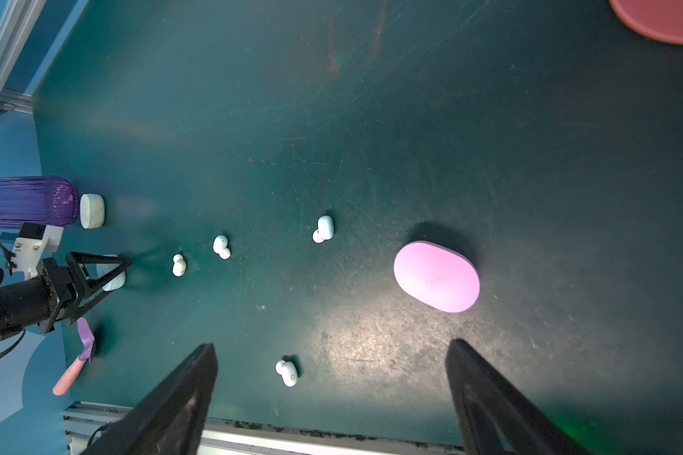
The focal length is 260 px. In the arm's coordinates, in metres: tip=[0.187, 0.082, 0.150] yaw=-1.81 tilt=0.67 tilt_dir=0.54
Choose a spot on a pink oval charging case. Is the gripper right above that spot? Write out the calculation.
Pink oval charging case: pixel (436, 276)
Where the gripper would land: (401, 285)
Gap right in the picture: about 0.024 m
Gap up in the picture: about 0.010 m
Picture right, in the arm's axes = (cos(yaw), sin(yaw)) = (cos(-1.81), sin(-1.81)) = (-0.237, -0.972)
Picture up, in the arm's axes = (-sin(yaw), cos(yaw)) = (0.972, -0.237)
Move = gap right * picture right + gap up * picture up = 0.024 * (-0.237, -0.972) + 0.010 * (0.972, -0.237) = (0.004, -0.026) m
New position = tip + move = (0.187, 0.082) + (0.004, -0.026) = (0.191, 0.056) m
Distance to move = sqrt(0.004^2 + (-0.026)^2) = 0.026 m
Lined up (within 0.02 m)? 0.026 >= 0.02, so no
